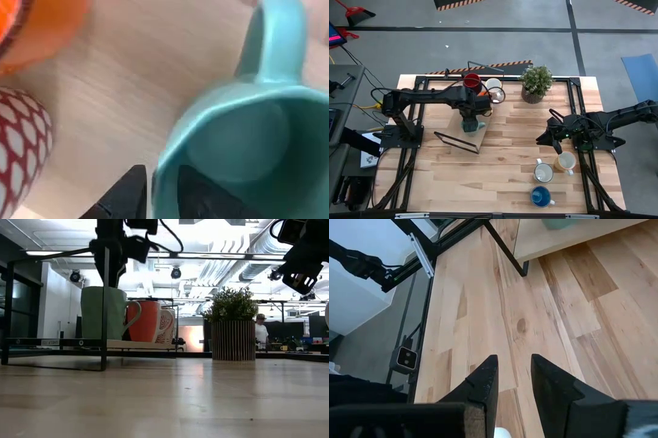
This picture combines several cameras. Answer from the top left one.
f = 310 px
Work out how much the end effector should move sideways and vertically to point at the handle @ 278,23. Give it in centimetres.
4 to the right, 5 up

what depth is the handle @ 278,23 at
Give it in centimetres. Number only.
10

